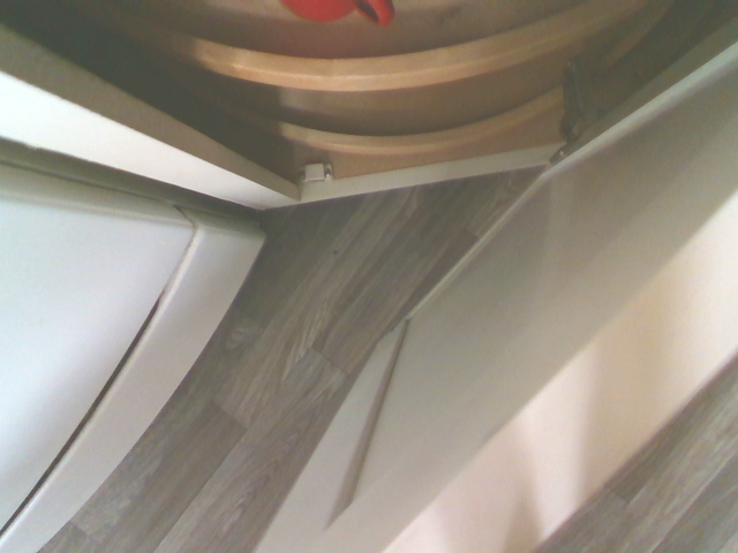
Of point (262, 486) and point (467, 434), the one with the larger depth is point (262, 486).
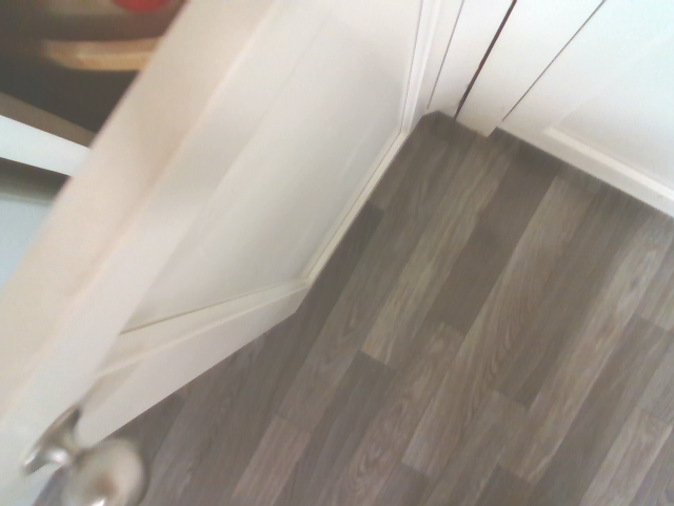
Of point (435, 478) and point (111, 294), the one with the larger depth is point (435, 478).
